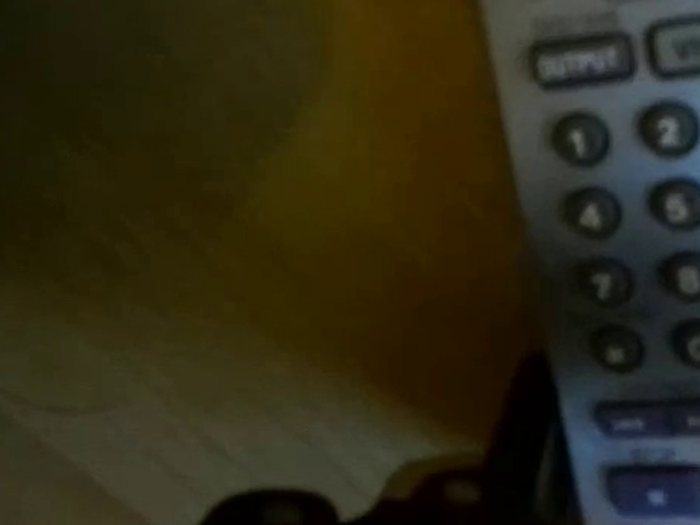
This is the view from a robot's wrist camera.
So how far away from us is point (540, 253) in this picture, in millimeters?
Approx. 131 millimeters
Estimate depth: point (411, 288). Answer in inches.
Approx. 6.2 inches
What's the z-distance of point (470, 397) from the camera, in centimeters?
Approx. 16.4 centimeters
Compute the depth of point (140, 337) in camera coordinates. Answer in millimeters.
Approx. 176 millimeters
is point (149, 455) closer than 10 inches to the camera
Yes
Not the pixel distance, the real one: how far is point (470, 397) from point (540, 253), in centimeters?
Approx. 4.0 centimeters
